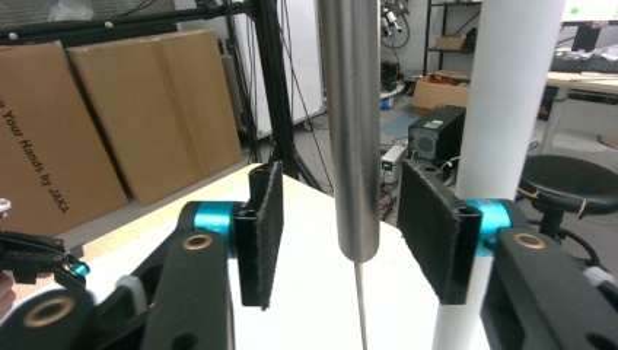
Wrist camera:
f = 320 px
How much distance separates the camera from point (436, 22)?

3.07 m

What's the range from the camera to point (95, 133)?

1.70 m

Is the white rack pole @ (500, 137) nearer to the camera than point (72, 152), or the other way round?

the white rack pole @ (500, 137)

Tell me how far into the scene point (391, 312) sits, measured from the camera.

0.41 m

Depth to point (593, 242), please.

1.40 m

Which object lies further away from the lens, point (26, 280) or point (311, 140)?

point (311, 140)

